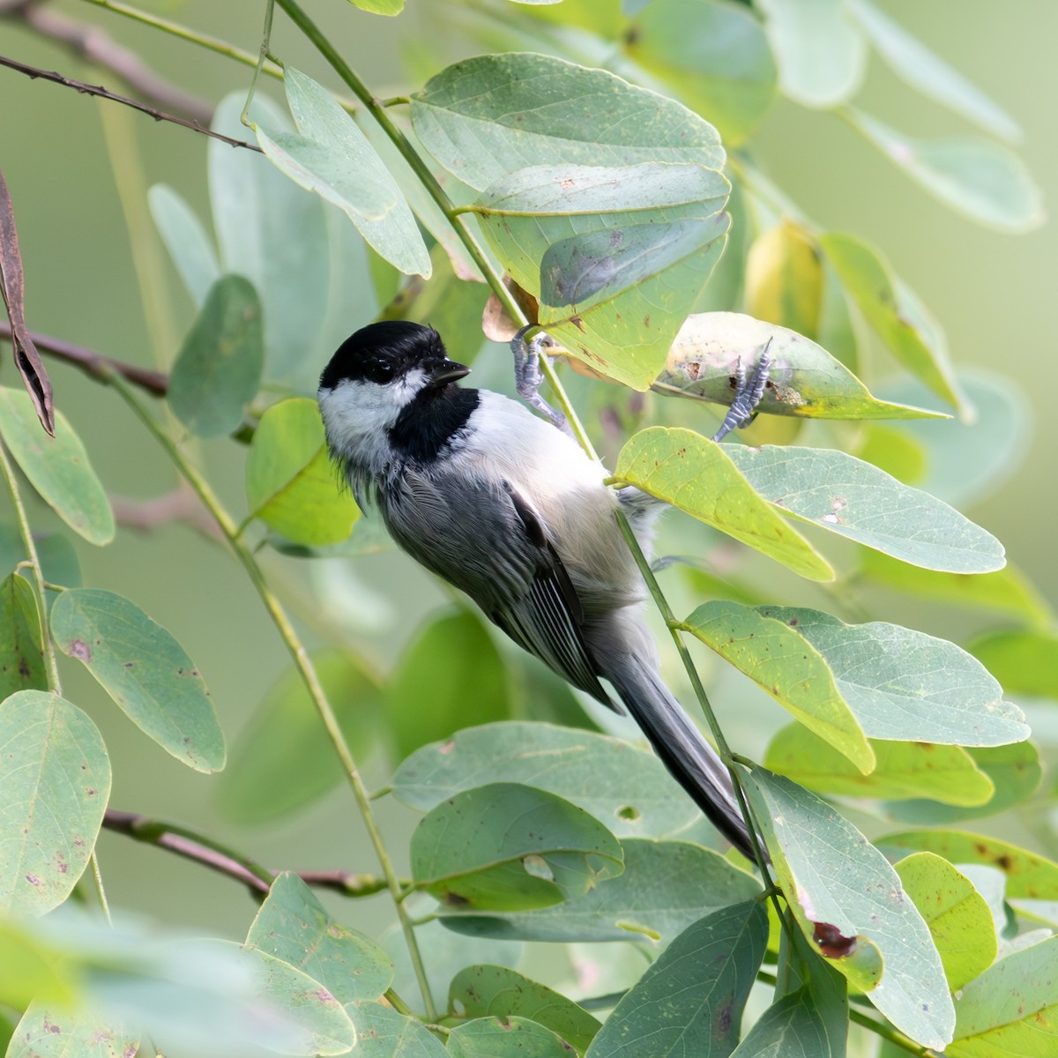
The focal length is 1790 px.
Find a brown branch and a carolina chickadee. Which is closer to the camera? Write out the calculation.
Brown branch: pixel (229, 857), depth ~ 29.9 cm
Carolina chickadee: pixel (513, 529), depth ~ 36.3 cm
Depths: 29.9 < 36.3
Closer: brown branch
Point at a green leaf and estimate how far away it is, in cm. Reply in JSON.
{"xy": [629, 898], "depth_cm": 28.5}
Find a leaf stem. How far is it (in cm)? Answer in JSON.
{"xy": [300, 662], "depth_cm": 30.9}
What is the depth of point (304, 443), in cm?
32.4
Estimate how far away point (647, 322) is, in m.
0.251
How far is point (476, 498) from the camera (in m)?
0.365
